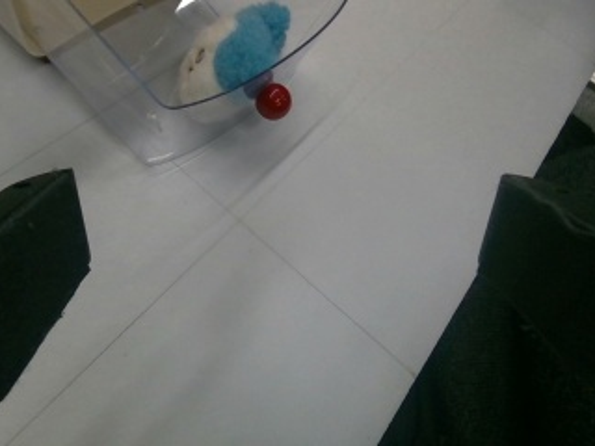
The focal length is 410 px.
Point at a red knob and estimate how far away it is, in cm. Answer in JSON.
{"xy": [274, 99], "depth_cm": 18.7}
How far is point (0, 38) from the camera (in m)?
0.216
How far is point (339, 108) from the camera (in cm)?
23.9
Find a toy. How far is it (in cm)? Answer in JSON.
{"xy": [238, 45], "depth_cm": 17.5}
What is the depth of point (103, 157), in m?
0.197
